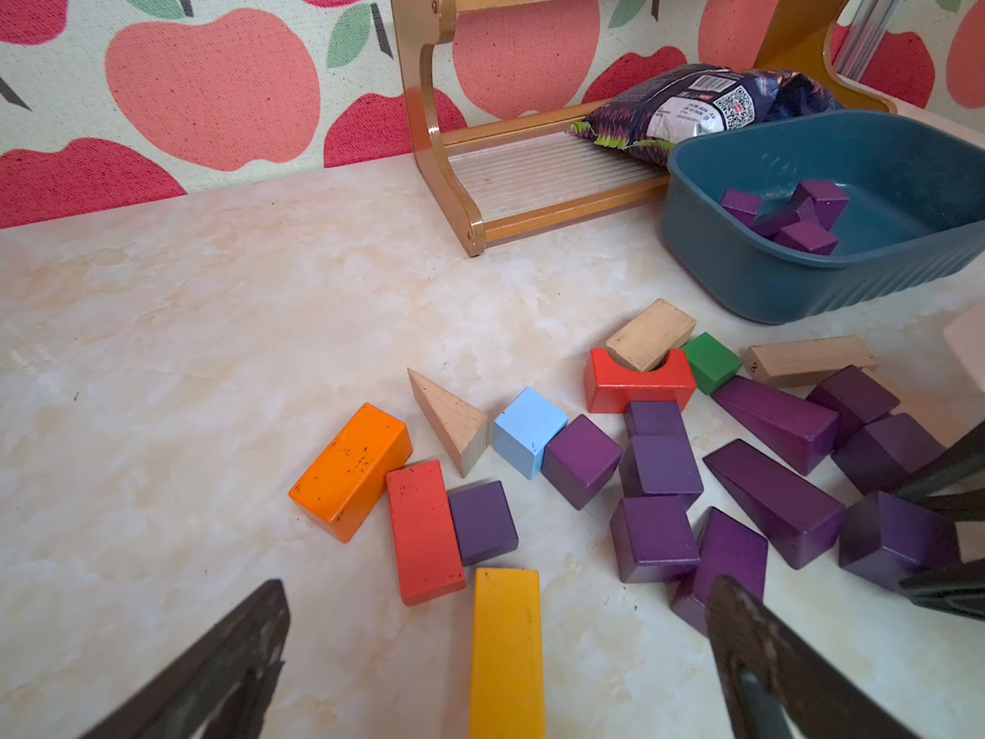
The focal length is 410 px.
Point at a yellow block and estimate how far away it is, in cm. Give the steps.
Position in the image: (506, 652)
Edges: (472, 653), (542, 653)
Apparent span = 542 − 472 = 70 px
Real span ≈ 2.9 cm
Depth = focal length × real span / apparent span = 410 × 2.9 / 70 = 17.0 cm
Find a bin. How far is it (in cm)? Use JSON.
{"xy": [803, 281], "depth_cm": 26.1}
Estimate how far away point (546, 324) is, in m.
0.308
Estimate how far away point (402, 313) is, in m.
0.318
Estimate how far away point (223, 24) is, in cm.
38.7
